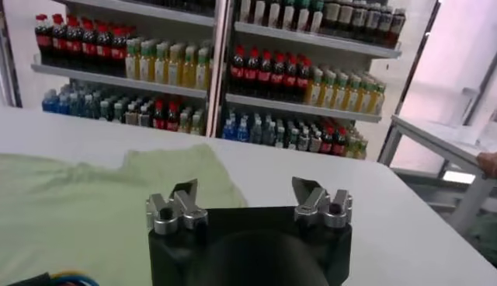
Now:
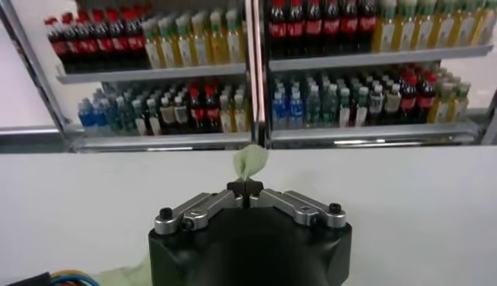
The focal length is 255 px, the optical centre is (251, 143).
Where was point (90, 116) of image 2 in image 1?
[54, 106]
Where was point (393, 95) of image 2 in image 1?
[316, 139]
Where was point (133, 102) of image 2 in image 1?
[101, 103]
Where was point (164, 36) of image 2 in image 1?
[143, 55]
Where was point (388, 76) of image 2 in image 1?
[315, 125]
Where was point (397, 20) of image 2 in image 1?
[322, 85]
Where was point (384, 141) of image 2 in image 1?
hidden
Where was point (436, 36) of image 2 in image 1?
[346, 102]
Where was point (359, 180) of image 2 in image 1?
[255, 159]
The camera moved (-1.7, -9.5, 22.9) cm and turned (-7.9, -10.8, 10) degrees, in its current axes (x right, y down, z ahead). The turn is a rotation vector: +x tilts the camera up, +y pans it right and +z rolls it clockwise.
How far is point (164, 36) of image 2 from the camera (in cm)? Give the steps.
In image 1: (143, 55)
Lens distortion: small
With the camera's turn undone = (143, 55) rotated by (7.9, 10.8, -10) degrees = (176, 37)
Disparity in x = 176 - 164 = 12 px
Pixels from centre = 176 - 251 = -75 px
Depth = (focal length · move right - pixels from centre · move ahead) / disparity = (255 · (-1.7) - (-75) · 22.9) / 12 = (-433.5 - (-1717.5)) / 12 = 1284 / 12 = 107.0 cm
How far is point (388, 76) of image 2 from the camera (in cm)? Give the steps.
In image 1: (315, 125)
Lens distortion: small
With the camera's turn undone = (315, 125) rotated by (7.9, 10.8, -10) degrees = (363, 70)
Disparity in x = 363 - 388 = -25 px
Pixels from centre = 363 - 251 = 112 px
Depth = (focal length · move right - pixels from centre · move ahead) / disparity = (255 · (-1.7) - 112 · 22.9) / (-25) = (-433.5 - 2564.8) / (-25) = -2998.3 / (-25) = 119.9 cm
